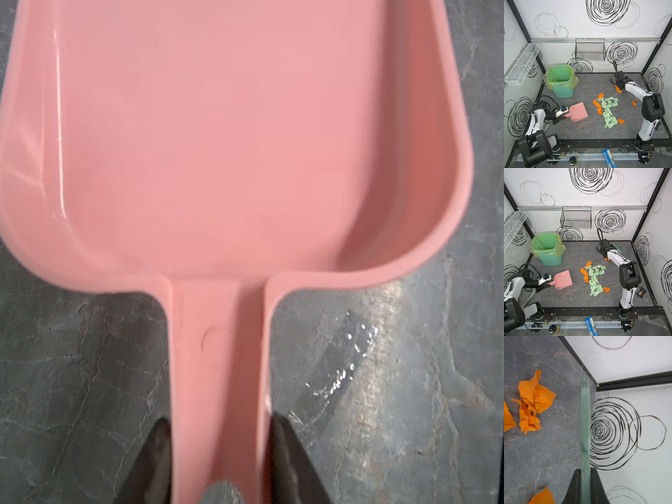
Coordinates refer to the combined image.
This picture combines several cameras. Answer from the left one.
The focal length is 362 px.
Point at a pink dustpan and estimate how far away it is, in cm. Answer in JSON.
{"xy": [230, 111], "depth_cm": 13.1}
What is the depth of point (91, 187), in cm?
13.0
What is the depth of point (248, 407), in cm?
8.9
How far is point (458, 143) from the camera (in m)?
0.098
